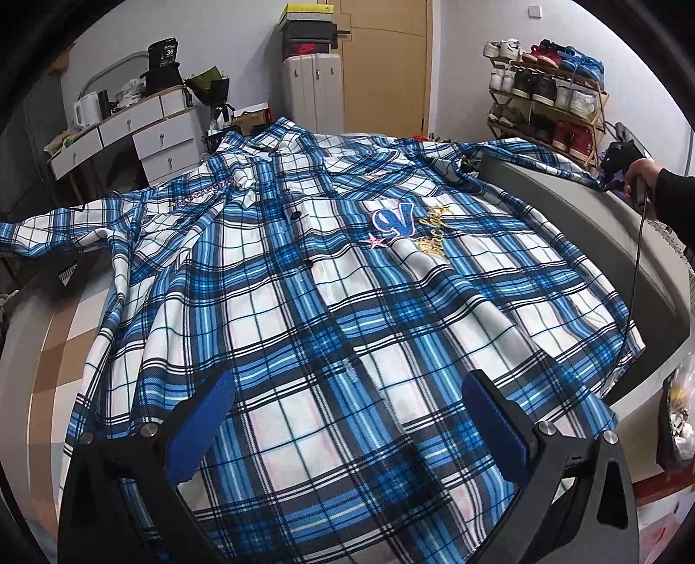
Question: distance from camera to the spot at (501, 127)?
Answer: 1.030m

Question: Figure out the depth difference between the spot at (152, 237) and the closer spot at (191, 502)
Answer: 0.171m

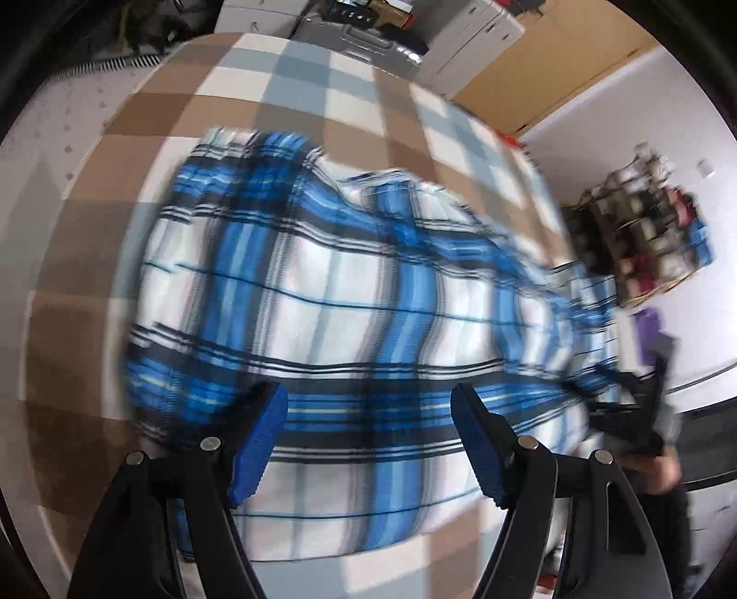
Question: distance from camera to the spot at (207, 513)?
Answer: 0.045m

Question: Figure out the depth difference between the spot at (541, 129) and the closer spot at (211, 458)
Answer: 1.412m

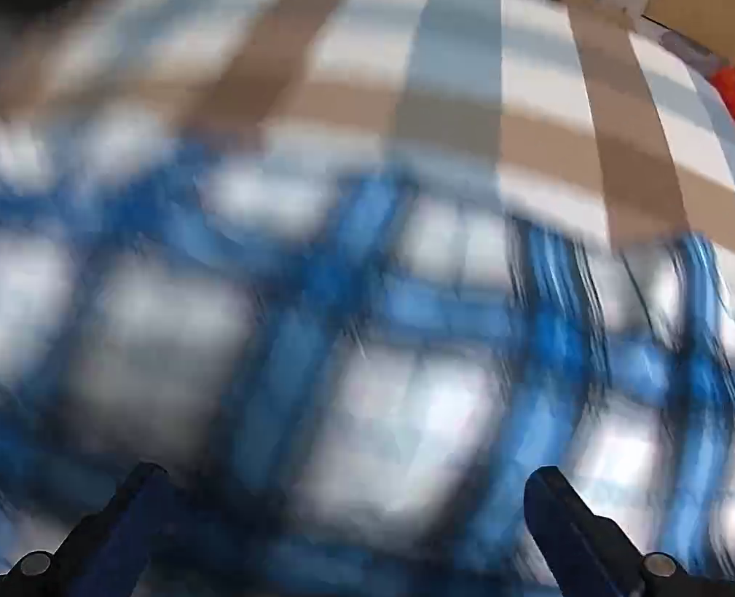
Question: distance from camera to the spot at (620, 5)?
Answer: 0.818m

